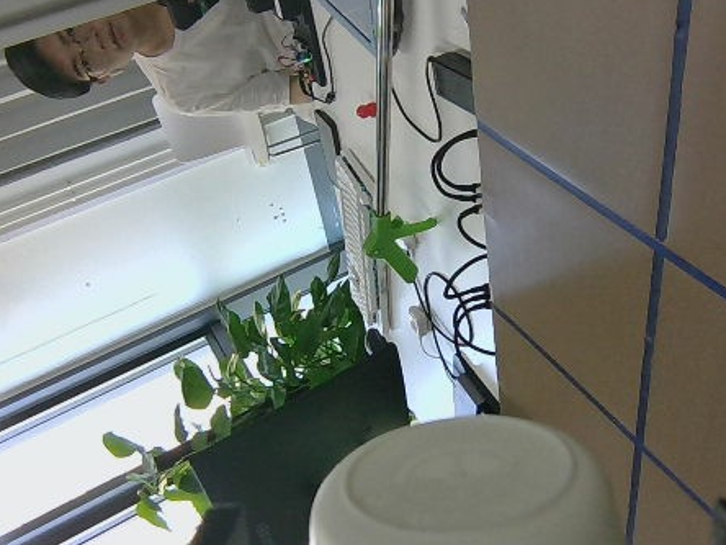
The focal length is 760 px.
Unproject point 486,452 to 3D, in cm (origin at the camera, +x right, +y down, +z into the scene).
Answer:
(2.3, 3.3, 13.9)

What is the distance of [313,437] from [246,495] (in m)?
0.120

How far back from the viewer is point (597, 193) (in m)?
0.590

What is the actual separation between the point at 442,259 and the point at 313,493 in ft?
1.331

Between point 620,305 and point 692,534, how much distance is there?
0.236 meters

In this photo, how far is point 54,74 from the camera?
1.379 metres

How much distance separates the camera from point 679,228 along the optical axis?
51.9 centimetres

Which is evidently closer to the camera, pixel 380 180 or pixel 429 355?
pixel 380 180

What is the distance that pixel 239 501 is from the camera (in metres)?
1.093

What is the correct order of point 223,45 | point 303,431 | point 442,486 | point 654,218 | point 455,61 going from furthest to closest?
point 223,45 → point 303,431 → point 455,61 → point 654,218 → point 442,486

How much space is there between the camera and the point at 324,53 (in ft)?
4.063

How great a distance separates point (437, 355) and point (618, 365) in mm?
710

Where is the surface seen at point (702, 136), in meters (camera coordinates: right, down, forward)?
(0.213, -0.085, 0.461)

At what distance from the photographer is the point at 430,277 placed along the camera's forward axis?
1235mm

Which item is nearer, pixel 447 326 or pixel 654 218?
pixel 654 218

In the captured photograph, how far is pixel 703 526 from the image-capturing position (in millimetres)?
661

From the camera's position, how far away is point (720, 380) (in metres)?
0.552

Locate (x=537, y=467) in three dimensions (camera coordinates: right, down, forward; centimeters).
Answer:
(3.1, 3.4, 13.3)

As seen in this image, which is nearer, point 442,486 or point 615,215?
point 442,486

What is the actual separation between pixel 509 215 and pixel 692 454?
27.2cm

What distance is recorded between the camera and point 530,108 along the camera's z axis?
62.2 centimetres

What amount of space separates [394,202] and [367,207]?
7.2 cm

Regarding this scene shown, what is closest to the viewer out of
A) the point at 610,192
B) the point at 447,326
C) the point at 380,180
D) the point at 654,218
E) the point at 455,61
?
the point at 654,218
